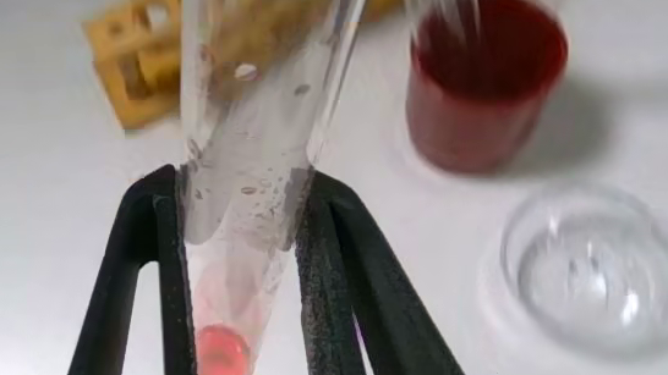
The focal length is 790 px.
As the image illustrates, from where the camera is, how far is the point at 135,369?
1.519ft

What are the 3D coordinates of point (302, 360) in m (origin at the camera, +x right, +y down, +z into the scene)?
(-0.020, 0.103, 0.470)

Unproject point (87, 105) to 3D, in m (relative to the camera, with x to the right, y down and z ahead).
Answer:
(-0.179, -0.060, 0.555)

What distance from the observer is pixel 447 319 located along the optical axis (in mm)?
483

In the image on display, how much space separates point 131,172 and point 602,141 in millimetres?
303

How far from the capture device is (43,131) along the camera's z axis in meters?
0.55

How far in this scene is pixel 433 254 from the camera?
1.646 feet

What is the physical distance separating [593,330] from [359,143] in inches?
7.07

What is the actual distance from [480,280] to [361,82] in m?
0.16

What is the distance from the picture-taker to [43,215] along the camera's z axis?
515 millimetres

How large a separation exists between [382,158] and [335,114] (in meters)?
0.05

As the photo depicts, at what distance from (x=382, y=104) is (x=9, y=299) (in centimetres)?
28.2

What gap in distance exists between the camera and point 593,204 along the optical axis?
515 millimetres

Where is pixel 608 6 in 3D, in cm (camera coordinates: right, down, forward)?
(18.0, -12.1, 58.5)

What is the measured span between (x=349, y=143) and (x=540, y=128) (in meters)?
0.12

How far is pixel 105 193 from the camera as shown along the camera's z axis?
0.52 metres

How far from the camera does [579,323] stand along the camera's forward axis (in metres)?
0.48

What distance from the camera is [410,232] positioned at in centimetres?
50.8
